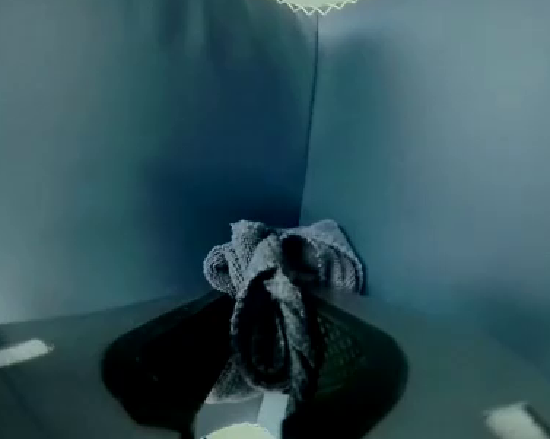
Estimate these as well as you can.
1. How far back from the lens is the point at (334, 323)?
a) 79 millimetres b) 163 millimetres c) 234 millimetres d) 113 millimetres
a
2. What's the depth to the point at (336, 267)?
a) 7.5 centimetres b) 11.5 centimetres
b
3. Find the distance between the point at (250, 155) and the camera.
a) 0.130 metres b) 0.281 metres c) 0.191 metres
a
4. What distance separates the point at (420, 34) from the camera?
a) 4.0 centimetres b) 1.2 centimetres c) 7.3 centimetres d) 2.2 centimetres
c
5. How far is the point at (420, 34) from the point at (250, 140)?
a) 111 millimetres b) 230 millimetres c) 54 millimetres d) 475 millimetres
a
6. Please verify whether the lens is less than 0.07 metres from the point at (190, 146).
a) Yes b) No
b
